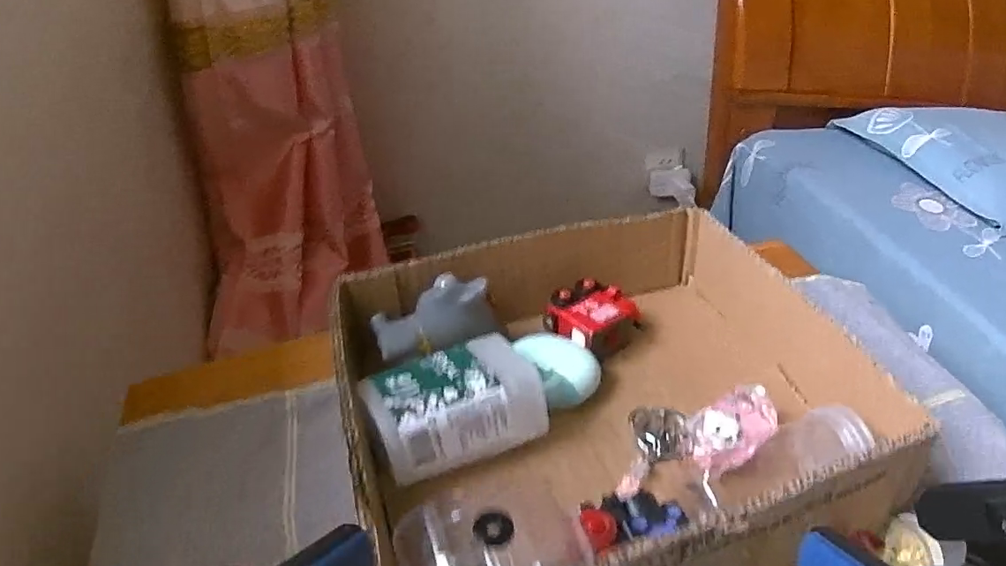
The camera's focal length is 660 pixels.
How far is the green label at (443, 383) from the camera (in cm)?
32.7
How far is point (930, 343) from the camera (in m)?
0.767
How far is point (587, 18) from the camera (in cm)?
111.2
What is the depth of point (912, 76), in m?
1.167
